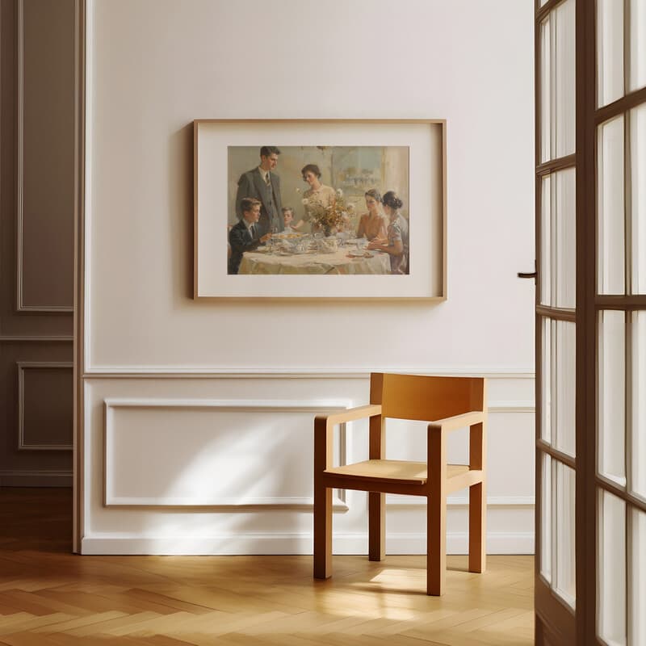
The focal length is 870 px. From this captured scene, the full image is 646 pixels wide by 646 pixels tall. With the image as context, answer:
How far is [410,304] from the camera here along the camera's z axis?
3.65m

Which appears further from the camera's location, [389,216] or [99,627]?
[389,216]

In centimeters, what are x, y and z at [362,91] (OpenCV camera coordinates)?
(16, -96, 363)

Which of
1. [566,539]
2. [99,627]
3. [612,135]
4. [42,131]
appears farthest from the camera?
[42,131]

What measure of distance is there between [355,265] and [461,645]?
1630mm

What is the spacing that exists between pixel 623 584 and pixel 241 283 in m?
2.22

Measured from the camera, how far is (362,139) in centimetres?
364

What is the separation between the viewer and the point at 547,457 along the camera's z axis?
7.70ft

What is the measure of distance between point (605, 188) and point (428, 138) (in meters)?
1.85

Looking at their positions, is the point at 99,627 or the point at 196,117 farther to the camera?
the point at 196,117

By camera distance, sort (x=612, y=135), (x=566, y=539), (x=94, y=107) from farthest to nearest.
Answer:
(x=94, y=107) → (x=566, y=539) → (x=612, y=135)

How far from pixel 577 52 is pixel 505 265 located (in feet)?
5.70

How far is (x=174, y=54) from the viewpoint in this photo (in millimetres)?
3625

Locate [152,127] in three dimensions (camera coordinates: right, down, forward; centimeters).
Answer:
(-71, -81, 364)

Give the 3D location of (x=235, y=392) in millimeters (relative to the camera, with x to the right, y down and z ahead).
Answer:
(-366, 292, 3650)

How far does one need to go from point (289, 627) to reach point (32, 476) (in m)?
2.91

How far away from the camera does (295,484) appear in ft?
12.0

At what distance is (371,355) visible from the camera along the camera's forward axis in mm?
3658

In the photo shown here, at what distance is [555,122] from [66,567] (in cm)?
246

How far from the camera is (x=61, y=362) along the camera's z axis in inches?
203

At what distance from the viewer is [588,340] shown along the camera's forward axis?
1.91 meters

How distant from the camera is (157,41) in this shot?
362cm

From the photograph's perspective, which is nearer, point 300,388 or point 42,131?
point 300,388
